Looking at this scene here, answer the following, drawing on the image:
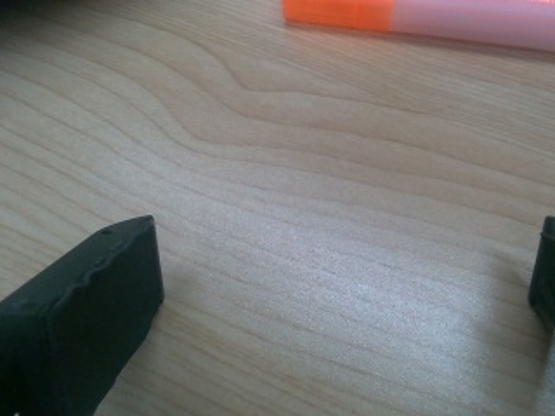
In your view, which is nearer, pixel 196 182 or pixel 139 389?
pixel 139 389

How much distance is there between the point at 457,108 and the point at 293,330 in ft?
0.29

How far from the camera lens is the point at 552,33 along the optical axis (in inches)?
4.68

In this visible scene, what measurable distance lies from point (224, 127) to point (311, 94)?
0.03 meters

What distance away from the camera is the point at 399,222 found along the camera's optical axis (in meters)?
0.10

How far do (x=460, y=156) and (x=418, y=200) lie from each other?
0.02 m

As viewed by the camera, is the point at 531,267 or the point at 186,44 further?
the point at 186,44

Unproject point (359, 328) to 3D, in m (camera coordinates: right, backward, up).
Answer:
(0.020, -0.091, -0.030)

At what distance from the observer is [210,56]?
13.8 centimetres

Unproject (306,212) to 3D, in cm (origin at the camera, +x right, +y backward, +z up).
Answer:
(0.8, -10.7, -0.1)

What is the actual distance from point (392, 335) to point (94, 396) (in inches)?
2.50

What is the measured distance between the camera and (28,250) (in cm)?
10.9

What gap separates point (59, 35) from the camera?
148 mm

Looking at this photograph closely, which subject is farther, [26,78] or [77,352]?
[26,78]

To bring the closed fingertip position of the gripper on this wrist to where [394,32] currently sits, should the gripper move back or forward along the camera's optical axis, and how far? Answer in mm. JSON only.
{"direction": "forward", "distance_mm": 24}

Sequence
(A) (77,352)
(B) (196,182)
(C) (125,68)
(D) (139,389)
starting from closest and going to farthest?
(A) (77,352) → (D) (139,389) → (B) (196,182) → (C) (125,68)

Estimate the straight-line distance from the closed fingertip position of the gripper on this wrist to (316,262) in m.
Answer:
0.02

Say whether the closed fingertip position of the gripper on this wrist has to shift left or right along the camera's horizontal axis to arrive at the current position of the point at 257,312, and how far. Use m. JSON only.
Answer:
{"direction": "left", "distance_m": 0.024}

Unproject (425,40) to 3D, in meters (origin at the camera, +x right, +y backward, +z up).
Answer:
(0.055, -0.134, 0.062)

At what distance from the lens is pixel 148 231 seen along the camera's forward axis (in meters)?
0.08

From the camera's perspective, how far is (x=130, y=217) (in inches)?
4.36

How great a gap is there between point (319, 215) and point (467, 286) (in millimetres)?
43

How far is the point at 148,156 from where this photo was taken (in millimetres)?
120

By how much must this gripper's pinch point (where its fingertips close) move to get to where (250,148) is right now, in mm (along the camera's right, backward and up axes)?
(-27, -7, 25)

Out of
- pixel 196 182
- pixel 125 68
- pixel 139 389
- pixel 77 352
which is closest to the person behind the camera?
pixel 77 352

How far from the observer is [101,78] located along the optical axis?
137 mm
